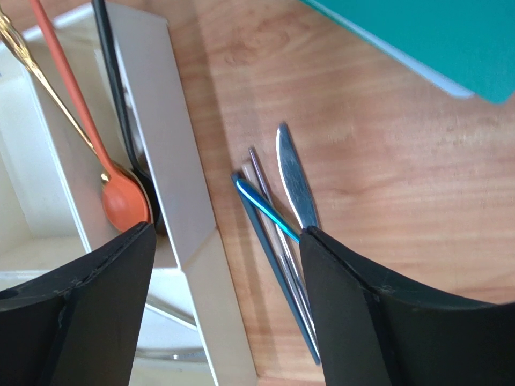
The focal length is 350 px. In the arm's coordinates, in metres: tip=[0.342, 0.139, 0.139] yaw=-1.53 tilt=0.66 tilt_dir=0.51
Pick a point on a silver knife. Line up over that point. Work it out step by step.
Silver knife: pixel (294, 181)
Where the gripper would land: (281, 168)
Gap right in the image ≈ 0.010 m
Gap up in the image ≈ -0.008 m
Image right, in the arm's axes = (cos(yaw), sin(yaw)) = (cos(-1.53), sin(-1.53)) = (0.041, -0.999)
Image up, in the arm's axes = (-sin(yaw), cos(yaw)) = (0.999, 0.041)
Move = gap right × image right + gap up × image up = 0.010 × (0.041, -0.999) + (-0.008) × (0.999, 0.041) = (-0.008, -0.010) m
New position = tip + move = (0.342, 0.139) + (-0.008, -0.010) = (0.334, 0.129) m
Distance to move = √((-0.008)² + (-0.010)²) = 0.013 m
Already lined up (within 0.02 m)? 0.013 < 0.02, so yes
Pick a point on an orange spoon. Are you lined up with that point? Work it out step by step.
Orange spoon: pixel (125, 201)
Where the gripper would land: (281, 168)
Gap right in the image ≈ -0.104 m
Gap up in the image ≈ -0.020 m
Image right, in the arm's axes = (cos(yaw), sin(yaw)) = (cos(-1.53), sin(-1.53)) = (0.041, -0.999)
Image up, in the arm's axes = (-sin(yaw), cos(yaw)) = (0.999, 0.041)
Move = gap right × image right + gap up × image up = -0.104 × (0.041, -0.999) + (-0.020) × (0.999, 0.041) = (-0.024, 0.103) m
New position = tip + move = (0.342, 0.139) + (-0.024, 0.103) = (0.318, 0.242) m
Distance to move = √((-0.024)² + 0.103²) = 0.106 m
Lined up (within 0.02 m)? 0.106 ≥ 0.02, so no
